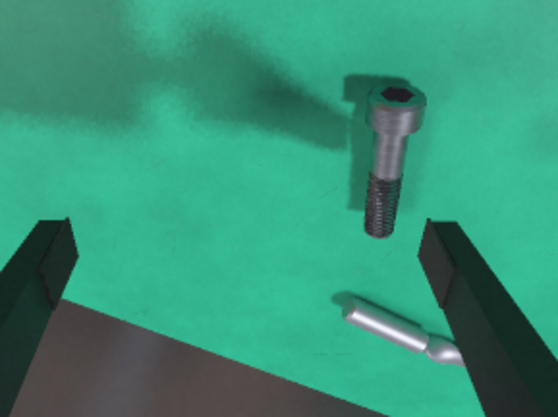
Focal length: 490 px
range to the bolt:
161mm
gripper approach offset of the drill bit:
42mm
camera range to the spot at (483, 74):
155mm
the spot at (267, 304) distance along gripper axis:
64mm
